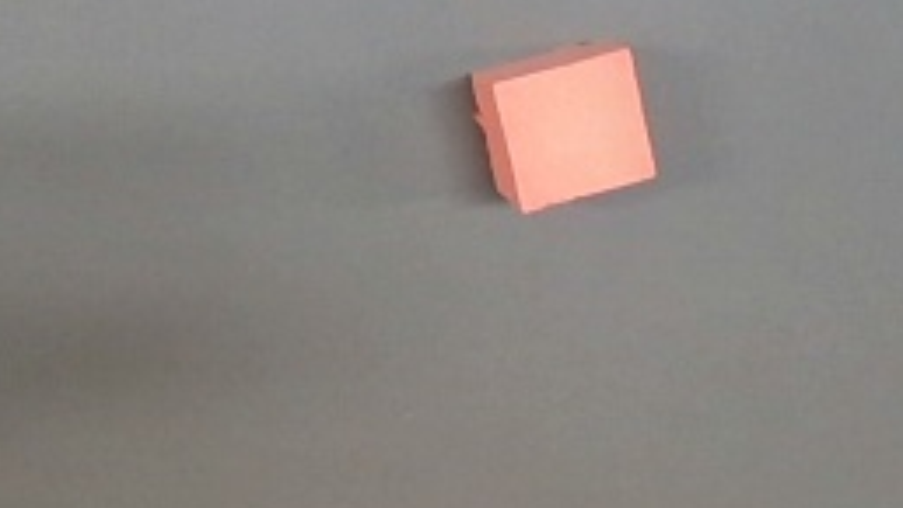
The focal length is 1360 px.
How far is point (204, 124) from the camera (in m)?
0.638
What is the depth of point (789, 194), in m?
0.656
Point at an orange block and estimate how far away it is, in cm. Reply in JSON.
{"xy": [561, 124], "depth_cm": 58.5}
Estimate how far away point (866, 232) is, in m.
0.660
